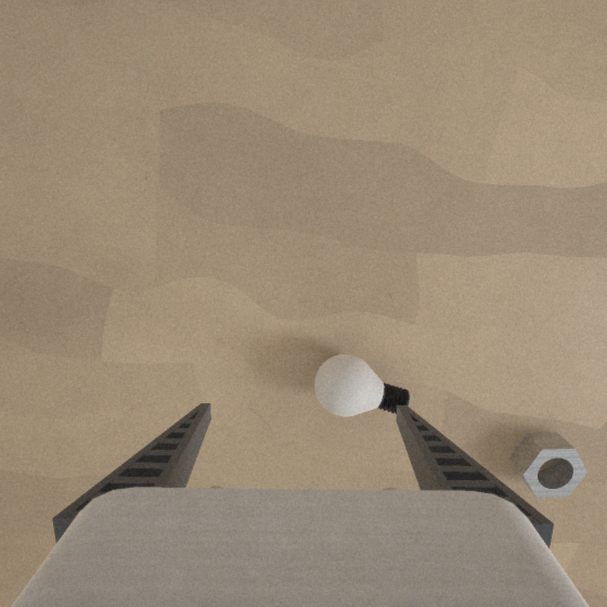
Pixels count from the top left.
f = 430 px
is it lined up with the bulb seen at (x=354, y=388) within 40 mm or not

yes

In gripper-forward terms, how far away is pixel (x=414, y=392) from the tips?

Estimated 5 cm.

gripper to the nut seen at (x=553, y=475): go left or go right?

From what I can see, right.

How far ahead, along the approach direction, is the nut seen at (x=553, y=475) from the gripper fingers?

About 4 cm.

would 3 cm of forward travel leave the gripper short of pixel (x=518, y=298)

yes

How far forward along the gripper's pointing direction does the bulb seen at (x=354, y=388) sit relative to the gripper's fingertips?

About 2 cm along the axis.

